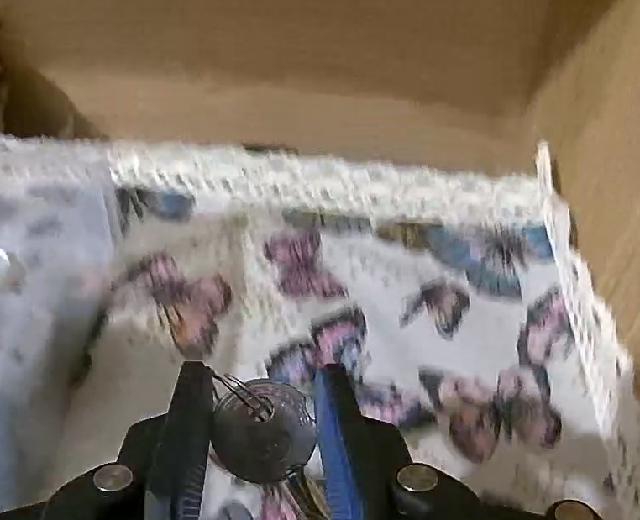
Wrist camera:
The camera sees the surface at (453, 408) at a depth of 23.7 cm.
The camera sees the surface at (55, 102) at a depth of 37.8 cm.
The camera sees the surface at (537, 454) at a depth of 22.0 cm.
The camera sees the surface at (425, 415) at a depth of 23.4 cm.
